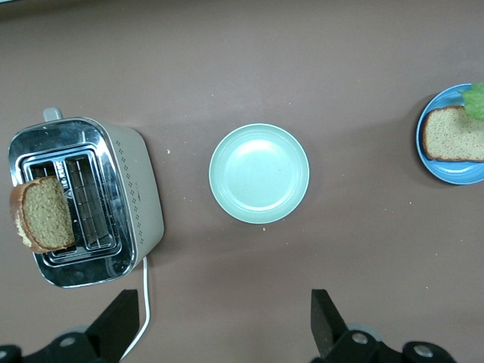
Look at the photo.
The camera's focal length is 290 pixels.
### If the toaster were knocked straight sideways toward the farther of the photo's left and right edges, which edge would it head for, right or left?
right

### Were the photo reflected across its horizontal midline, where would the toaster end up, left or right?
left

